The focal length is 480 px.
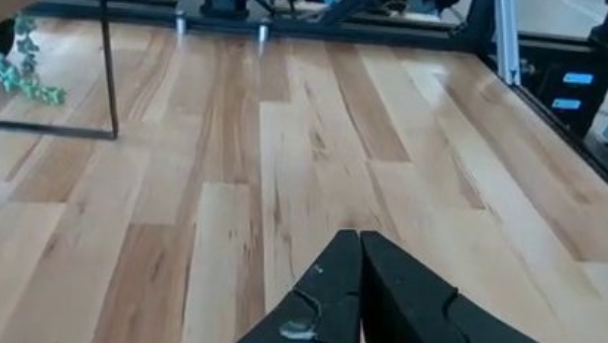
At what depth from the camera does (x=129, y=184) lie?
1.196ft

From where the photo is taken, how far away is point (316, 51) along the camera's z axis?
0.651 m

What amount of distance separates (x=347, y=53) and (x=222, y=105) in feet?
0.783

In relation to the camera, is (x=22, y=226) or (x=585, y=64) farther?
(x=585, y=64)

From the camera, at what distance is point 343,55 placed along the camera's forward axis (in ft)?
2.117

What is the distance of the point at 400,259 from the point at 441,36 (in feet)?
2.249

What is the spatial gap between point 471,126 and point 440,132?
0.143 ft

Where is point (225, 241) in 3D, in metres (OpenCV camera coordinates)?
(-0.053, 0.047, 0.323)

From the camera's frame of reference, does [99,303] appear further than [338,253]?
Yes

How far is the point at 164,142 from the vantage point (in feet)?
1.370

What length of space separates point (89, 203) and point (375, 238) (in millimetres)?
292

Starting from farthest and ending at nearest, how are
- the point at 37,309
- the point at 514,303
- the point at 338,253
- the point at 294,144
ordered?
the point at 294,144
the point at 514,303
the point at 37,309
the point at 338,253

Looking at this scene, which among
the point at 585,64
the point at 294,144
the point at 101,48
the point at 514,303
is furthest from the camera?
the point at 585,64

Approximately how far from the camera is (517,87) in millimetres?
624

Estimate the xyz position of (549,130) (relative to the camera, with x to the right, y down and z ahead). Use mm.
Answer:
(274, -45, 525)

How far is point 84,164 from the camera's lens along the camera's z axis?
14.88 inches

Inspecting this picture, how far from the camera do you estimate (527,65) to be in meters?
0.733

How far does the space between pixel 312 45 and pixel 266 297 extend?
1.495 ft

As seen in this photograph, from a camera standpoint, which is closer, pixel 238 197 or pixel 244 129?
pixel 238 197

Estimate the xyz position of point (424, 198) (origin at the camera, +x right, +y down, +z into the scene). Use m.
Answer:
(0.099, 0.022, 0.389)

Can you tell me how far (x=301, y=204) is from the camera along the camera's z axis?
367 millimetres

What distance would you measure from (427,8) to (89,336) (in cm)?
260.4

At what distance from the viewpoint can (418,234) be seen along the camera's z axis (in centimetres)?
35.1
